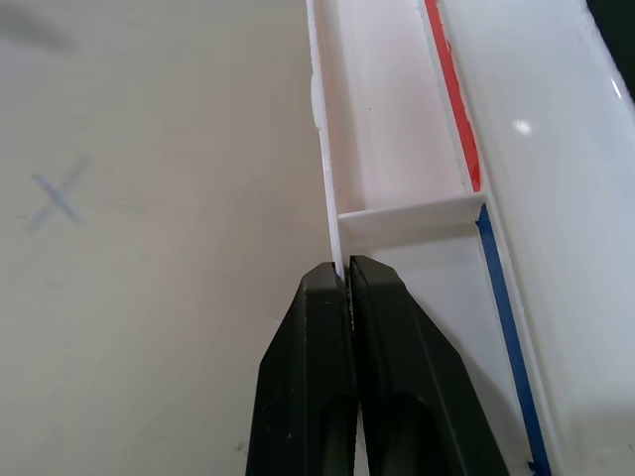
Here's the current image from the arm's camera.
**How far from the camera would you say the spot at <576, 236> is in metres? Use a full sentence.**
The range from the camera to the spot at <576, 236> is 0.099 meters.

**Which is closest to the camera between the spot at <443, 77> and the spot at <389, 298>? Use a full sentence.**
Between the spot at <389, 298> and the spot at <443, 77>, the nearer to the camera turns out to be the spot at <389, 298>.

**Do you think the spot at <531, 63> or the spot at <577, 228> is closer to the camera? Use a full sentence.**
Of the two, the spot at <531, 63> and the spot at <577, 228>, the one nearest the camera is the spot at <577, 228>.

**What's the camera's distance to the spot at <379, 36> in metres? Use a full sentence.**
The camera sees the spot at <379, 36> at a depth of 0.137 meters.

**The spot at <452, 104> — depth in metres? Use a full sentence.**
The estimated depth of the spot at <452, 104> from the camera is 0.121 meters.

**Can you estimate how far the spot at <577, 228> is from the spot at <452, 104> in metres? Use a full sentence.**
Taking depth into account, the spot at <452, 104> and the spot at <577, 228> are 0.051 meters apart.

